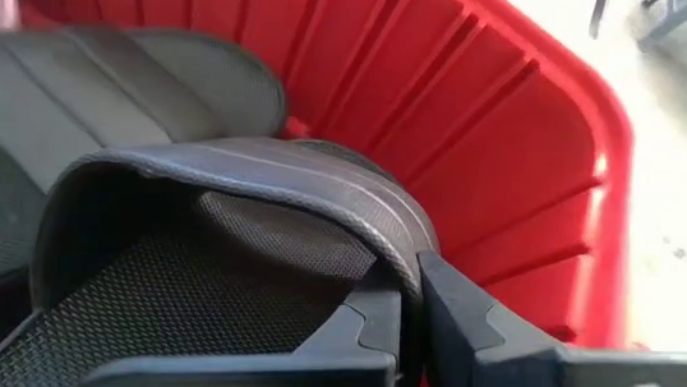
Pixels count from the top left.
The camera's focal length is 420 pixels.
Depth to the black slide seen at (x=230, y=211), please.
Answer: 14.9 cm
